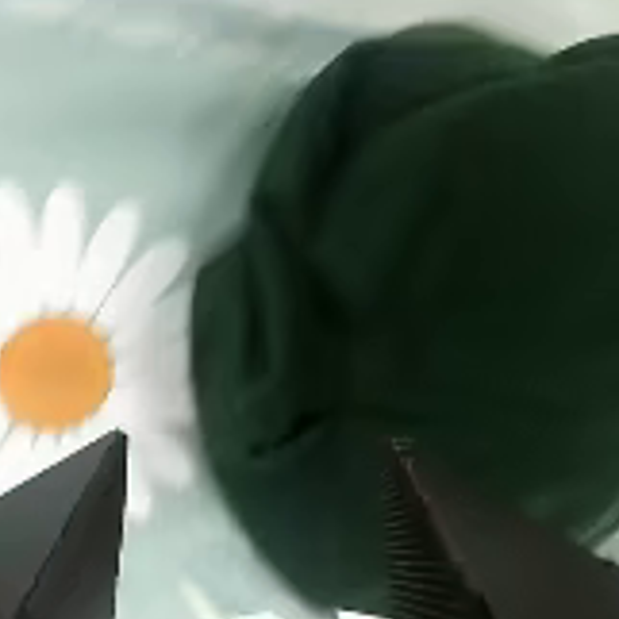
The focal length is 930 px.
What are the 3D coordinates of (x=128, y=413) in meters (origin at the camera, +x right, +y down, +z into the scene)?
(-0.059, 0.034, 0.300)

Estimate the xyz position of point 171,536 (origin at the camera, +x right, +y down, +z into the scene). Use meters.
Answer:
(-0.047, 0.078, 0.314)

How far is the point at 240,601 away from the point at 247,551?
0.062 feet

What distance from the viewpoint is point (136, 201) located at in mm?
297

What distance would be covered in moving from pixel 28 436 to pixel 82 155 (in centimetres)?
8.9

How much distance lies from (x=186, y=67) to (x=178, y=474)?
137mm

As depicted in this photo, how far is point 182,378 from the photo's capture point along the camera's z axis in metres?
0.311

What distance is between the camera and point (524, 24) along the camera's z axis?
40.0 centimetres

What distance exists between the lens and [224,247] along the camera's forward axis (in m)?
0.318

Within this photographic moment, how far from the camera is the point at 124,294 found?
29.6 cm

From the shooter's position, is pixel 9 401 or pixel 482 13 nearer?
pixel 9 401

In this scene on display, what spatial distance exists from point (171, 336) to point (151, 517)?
62mm

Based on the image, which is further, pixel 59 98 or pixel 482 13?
pixel 482 13

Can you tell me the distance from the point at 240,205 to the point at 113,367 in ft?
0.235

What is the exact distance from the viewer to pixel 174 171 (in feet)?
1.001

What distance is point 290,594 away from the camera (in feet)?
1.132

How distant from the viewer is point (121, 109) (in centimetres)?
29.3

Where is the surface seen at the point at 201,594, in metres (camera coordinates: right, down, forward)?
(-0.038, 0.101, 0.323)

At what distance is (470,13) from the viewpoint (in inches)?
15.03

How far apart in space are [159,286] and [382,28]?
13.6 centimetres
